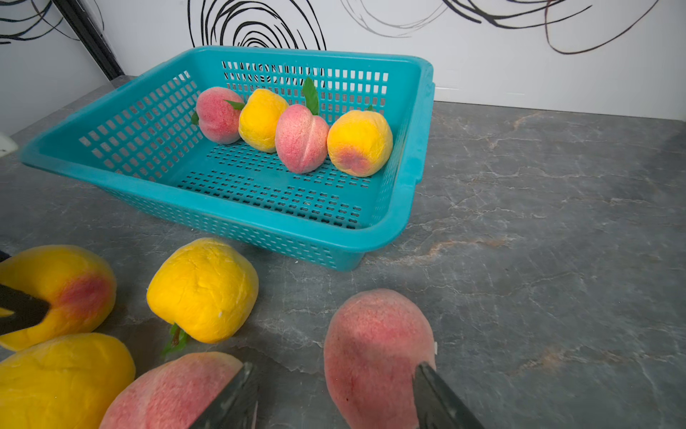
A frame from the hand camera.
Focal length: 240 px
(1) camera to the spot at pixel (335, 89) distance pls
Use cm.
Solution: 32.8 centimeters from the camera.
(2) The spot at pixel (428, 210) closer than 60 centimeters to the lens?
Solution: Yes.
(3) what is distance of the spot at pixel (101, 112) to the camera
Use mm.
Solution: Roughly 268 millimeters.
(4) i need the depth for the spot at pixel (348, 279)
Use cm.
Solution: Approximately 23.5 centimeters.
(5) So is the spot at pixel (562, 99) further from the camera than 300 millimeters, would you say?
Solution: Yes.
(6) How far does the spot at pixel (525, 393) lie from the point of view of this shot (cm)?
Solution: I'd estimate 17.3 centimeters.
